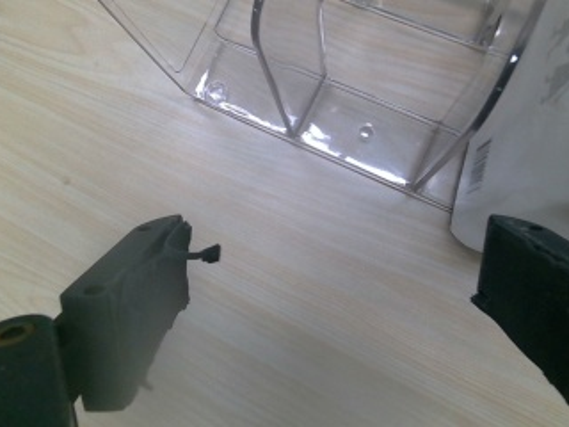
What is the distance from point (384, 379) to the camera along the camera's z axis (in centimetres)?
22.0

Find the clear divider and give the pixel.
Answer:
[340,98]

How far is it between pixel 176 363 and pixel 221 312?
0.042 m

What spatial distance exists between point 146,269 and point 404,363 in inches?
7.43

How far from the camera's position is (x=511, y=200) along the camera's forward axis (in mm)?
147

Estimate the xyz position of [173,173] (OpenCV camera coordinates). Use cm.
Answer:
(-7.3, -2.6, 25.7)

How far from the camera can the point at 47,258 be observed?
0.266 meters

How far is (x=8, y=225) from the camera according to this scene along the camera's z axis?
10.79 inches

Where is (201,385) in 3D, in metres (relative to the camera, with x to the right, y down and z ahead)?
(-0.050, 0.105, 0.238)

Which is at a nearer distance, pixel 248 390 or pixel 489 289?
pixel 489 289

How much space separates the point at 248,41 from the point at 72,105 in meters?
0.132

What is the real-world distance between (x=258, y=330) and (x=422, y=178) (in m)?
0.135

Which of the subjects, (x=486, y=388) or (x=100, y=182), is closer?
(x=486, y=388)

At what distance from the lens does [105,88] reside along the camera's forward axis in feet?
0.896

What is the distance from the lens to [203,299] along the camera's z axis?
9.60 inches

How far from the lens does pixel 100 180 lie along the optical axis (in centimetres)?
26.6

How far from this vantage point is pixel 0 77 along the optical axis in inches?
11.40
